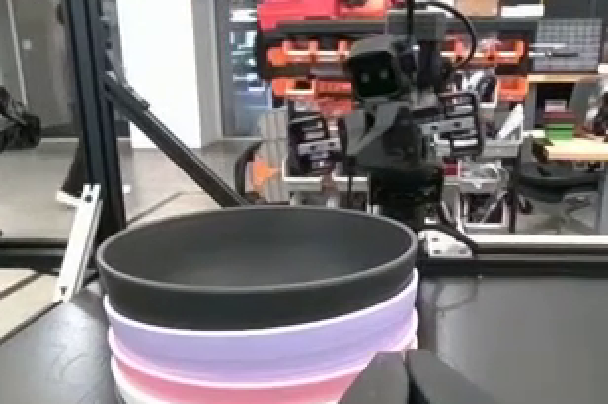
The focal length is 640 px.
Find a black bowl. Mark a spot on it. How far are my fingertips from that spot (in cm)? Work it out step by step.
Where the fingertips would meet: pixel (402, 374), depth: about 10.9 cm
Black bowl: pixel (237, 267), depth: about 36.9 cm
Ahead = object depth - fingertip depth = 36.9 - 10.9 = 26.0 cm
Right of the fingertips: about -7.0 cm
Down from the fingertips: about -1.8 cm
Distance = sqrt(ahead^2 + right^2 + down^2) = sqrt(26.0^2 + (-7.0)^2 + (-1.8)^2) = 27.0 cm
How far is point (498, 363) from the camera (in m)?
0.529
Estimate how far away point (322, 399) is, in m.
0.260
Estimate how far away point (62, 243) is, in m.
0.837
